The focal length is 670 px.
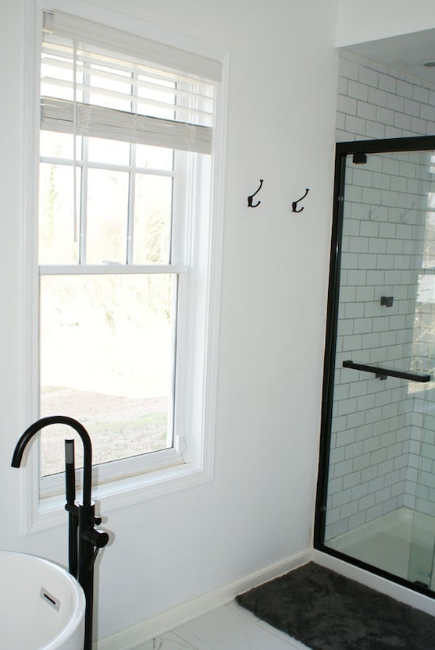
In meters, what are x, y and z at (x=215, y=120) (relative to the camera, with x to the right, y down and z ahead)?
(-0.01, -0.85, 2.80)

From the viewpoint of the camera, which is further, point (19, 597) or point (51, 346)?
point (51, 346)

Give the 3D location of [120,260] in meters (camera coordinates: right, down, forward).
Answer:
(-0.38, -0.26, 2.68)

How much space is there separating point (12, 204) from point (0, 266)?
0.21 meters

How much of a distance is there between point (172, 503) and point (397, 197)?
1786 mm

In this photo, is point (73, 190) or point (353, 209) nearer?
point (73, 190)

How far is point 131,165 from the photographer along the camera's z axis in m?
2.66

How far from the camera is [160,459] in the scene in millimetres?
2931

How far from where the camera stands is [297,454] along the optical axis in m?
3.44

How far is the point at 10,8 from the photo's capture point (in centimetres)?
215

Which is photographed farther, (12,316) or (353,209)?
(353,209)

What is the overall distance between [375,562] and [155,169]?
220 centimetres

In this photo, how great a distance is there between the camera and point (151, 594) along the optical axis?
284 cm

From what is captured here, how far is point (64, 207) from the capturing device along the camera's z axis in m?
2.48

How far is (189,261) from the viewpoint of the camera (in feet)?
9.56

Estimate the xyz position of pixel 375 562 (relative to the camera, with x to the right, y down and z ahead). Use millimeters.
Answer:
(799, 1206, 3363)

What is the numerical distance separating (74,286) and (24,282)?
0.32 m

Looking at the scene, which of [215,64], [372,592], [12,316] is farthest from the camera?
[372,592]

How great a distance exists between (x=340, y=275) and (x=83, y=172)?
1493 millimetres

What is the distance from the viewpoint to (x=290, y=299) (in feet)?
10.7

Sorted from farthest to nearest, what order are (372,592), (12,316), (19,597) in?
(372,592) > (12,316) > (19,597)

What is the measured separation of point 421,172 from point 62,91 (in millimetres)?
1664

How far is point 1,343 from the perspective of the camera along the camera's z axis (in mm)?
2237
